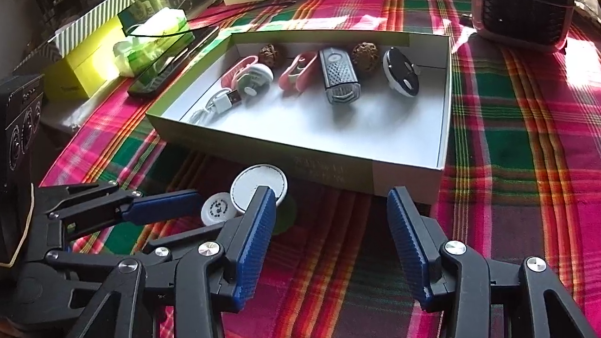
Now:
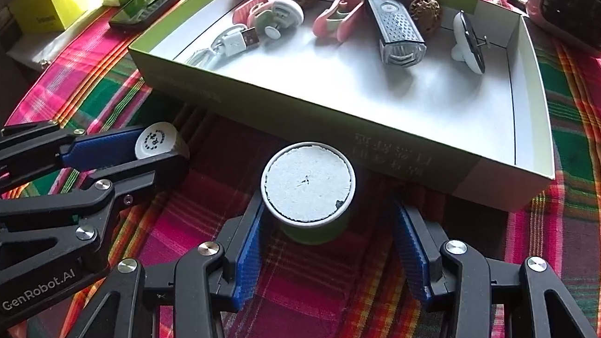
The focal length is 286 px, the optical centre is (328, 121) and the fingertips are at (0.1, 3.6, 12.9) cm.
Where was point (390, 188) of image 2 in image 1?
[329, 194]
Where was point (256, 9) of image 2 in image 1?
[238, 74]
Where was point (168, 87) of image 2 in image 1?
[178, 140]
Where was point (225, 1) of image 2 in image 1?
[216, 69]
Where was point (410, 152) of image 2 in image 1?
[331, 165]
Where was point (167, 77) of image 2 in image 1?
[177, 133]
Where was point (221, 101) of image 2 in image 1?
[215, 146]
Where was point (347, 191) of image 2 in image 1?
[281, 193]
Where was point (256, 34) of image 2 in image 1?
[239, 94]
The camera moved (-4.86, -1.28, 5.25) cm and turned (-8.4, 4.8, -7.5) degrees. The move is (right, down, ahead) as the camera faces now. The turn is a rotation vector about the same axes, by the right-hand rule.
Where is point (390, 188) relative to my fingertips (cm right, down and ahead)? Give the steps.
In image 1: (329, 194)
Lens distortion: small
Corrected for the turn = (329, 194) rotated by (8.4, -4.8, 7.5) degrees = (299, 149)
Shift in x = 299 - 390 = -91 px
Pixels from centre = 299 - 328 = -29 px
Depth = (focal length × move right - pixels from centre × move ahead) / shift = (286 × (-4.86) - (-29) × 5.25) / (-91) = (-1389.96 - (-152.25)) / (-91) = -1237.71 / (-91) = 13.6 cm
Right of the camera ≈ 3.1 cm
Down from the camera ≈ 3.3 cm
From the fingertips = (right, down, depth) - fingertips = (3.1, 3.3, 13.6) - (0.1, 3.6, 12.9) = (3.0, -0.3, 0.7) cm
Between the fingers? maybe
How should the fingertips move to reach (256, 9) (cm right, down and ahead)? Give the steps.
In image 1: (238, 74)
Lens distortion: small
Corrected for the turn = (238, 74) rotated by (8.4, -4.8, 7.5) degrees = (217, 13)
Shift in x = 217 - 256 = -39 px
Pixels from centre = 217 - 328 = -111 px
Depth = (focal length × move right - pixels from centre × move ahead) / shift = (286 × (-4.86) - (-111) × 5.25) / (-39) = (-1389.96 - (-582.75)) / (-39) = -807.21 / (-39) = 20.7 cm
Right of the camera ≈ -5.6 cm
Down from the camera ≈ -8.8 cm
From the fingertips = (right, down, depth) - fingertips = (-5.6, -8.8, 20.7) - (0.1, 3.6, 12.9) = (-5.7, -12.4, 7.8) cm
Between the fingers? no
